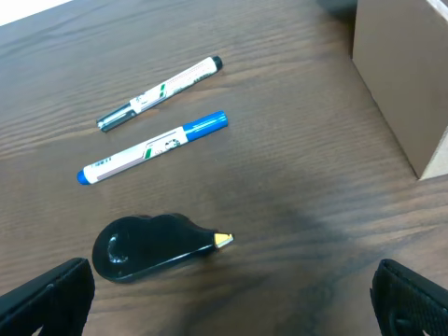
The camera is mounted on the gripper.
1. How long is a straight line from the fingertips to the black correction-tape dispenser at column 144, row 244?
Approximately 125mm.
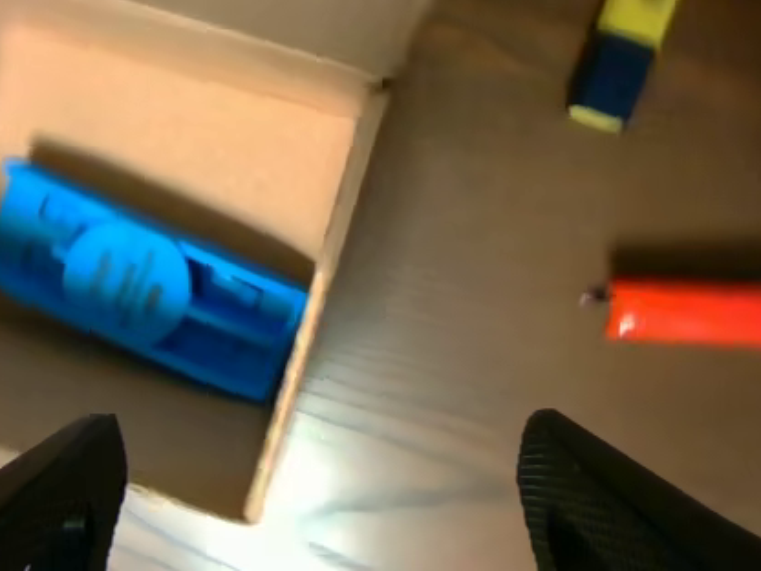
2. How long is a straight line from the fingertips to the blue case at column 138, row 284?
Approximately 166mm.
